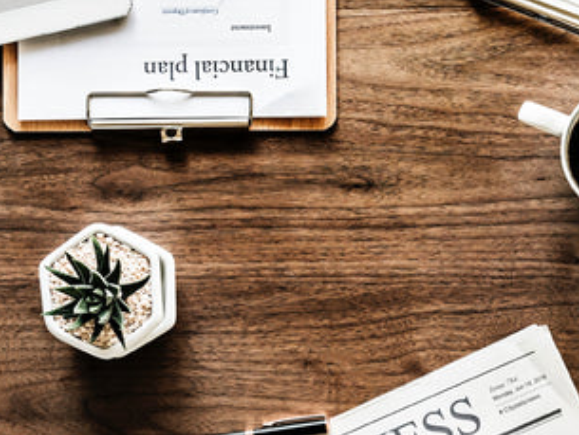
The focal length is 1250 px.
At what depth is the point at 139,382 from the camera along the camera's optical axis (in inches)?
40.0

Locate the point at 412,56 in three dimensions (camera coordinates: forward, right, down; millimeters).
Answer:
(983, 97, -127)

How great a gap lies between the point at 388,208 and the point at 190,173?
6.3 inches

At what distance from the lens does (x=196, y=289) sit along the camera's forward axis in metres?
1.01

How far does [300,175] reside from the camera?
1.00 m

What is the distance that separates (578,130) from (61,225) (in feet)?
1.36

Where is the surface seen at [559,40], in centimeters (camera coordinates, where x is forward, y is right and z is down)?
(97, 21, -14)

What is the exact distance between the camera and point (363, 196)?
0.99 metres

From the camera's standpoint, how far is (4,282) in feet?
3.40

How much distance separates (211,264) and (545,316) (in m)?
0.27

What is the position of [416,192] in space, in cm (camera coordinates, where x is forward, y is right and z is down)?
(98, 10, -2)

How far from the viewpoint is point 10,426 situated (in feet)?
3.38

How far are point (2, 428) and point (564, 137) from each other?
1.65 feet

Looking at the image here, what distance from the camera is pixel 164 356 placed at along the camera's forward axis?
3.32ft

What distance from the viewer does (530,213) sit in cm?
97

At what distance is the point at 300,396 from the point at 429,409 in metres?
0.10

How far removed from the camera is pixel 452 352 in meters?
0.97

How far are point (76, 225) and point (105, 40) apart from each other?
0.15 m
